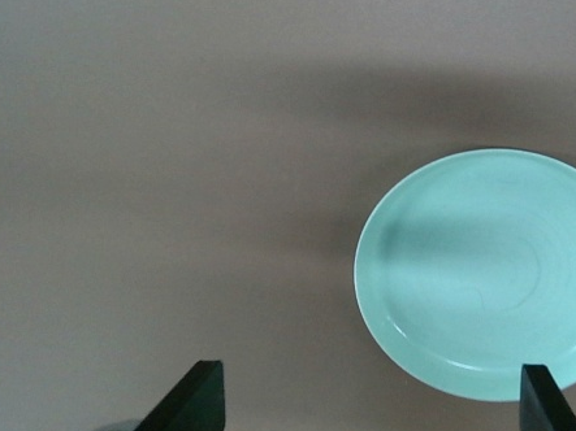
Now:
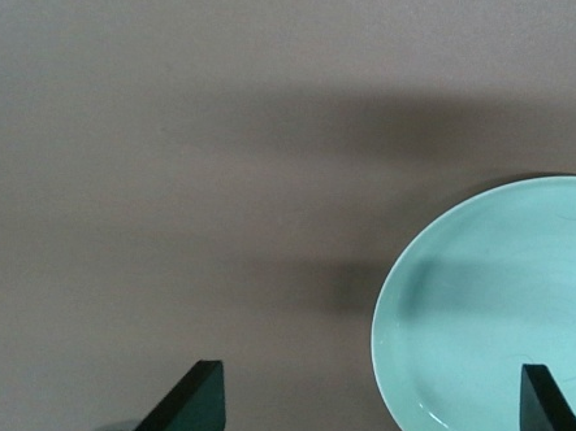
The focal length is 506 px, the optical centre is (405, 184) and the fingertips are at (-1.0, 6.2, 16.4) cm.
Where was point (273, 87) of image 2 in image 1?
[278, 68]
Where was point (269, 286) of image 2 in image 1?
[274, 229]
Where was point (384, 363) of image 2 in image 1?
[365, 293]
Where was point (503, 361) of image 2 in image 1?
[459, 293]
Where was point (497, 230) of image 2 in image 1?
[452, 190]
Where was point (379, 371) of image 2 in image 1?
[360, 300]
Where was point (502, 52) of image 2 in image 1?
[456, 52]
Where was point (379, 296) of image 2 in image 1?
[359, 239]
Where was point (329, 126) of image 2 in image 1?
[321, 100]
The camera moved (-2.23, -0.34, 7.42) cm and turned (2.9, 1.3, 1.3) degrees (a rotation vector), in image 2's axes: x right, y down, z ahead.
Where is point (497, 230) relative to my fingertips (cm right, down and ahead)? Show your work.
In image 1: (452, 190)
Lens distortion: small
Without the rotation = (452, 190) rotated by (-2.9, -1.3, -1.3) degrees = (441, 215)
Shift in x = 441 − 497 = -56 px
Pixels from centre = 441 − 405 = 36 px
Depth = (focal length × move right − pixels from centre × move ahead) ÷ shift = (506 × (-2.23) − 36 × 7.42) ÷ (-56) = (-1128.38 − 267.12) ÷ (-56) = -1395.5 ÷ (-56) = 24.9 cm
Right of the camera = (x − centre x) × depth ÷ focal length = (497 − 405) × 24.9 ÷ 506 = 4.5 cm
Down from the camera = (y − centre y) × depth ÷ focal length = (230 − 184) × 24.9 ÷ 506 = 2.3 cm
Offset = (right, down, depth) − fingertips = (4.5, 2.3, 24.9) − (-1.0, 6.2, 16.4) = (5.5, -3.9, 8.5) cm
Is that point where the fingertips would close? no
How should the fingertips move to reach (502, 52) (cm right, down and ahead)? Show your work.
In image 1: (456, 52)
Lens distortion: small
Without the rotation = (456, 52) rotated by (-2.9, -1.3, -1.3) degrees = (441, 78)
Shift in x = 441 − 502 = -61 px
Pixels from centre = 441 − 405 = 36 px
Depth = (focal length × move right − pixels from centre × move ahead) ÷ shift = (506 × (-2.23) − 36 × 7.42) ÷ (-61) = (-1128.38 − 267.12) ÷ (-61) = -1395.5 ÷ (-61) = 22.9 cm
Right of the camera = (x − centre x) × depth ÷ focal length = (502 − 405) × 22.9 ÷ 506 = 4.4 cm
Down from the camera = (y − centre y) × depth ÷ focal length = (52 − 184) × 22.9 ÷ 506 = -6.0 cm
Offset = (right, down, depth) − fingertips = (4.4, -6.0, 22.9) − (-1.0, 6.2, 16.4) = (5.4, -12.2, 6.5) cm
Is that point where the fingertips would close? no
